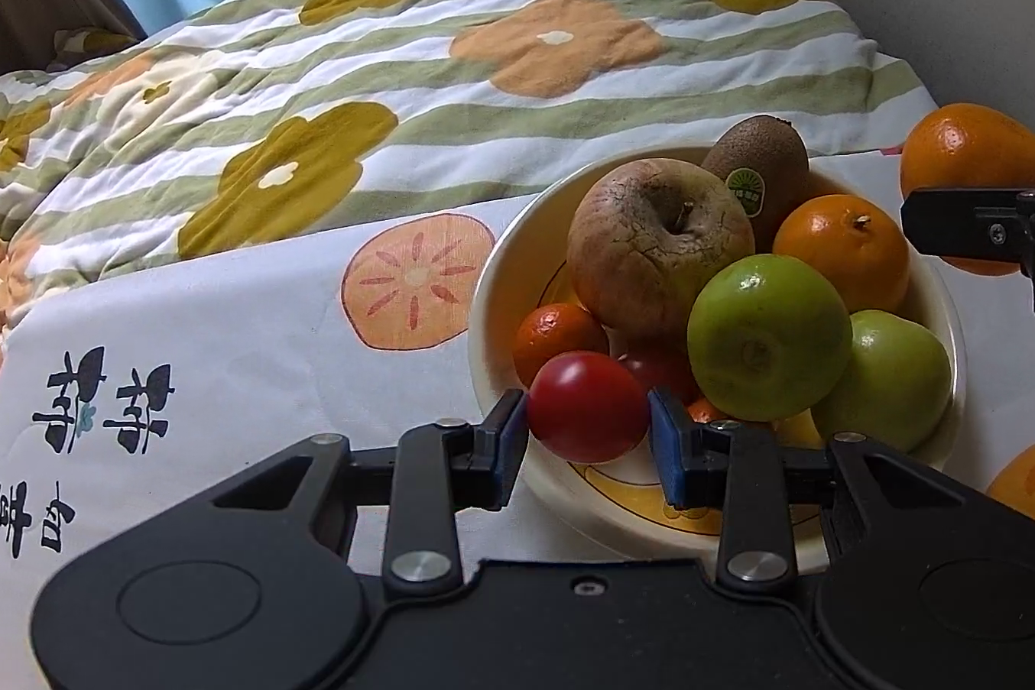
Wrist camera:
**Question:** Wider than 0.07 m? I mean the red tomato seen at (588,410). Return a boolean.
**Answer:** False

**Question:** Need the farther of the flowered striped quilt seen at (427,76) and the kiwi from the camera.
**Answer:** flowered striped quilt

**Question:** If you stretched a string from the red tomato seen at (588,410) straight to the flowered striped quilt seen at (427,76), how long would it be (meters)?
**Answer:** 0.662

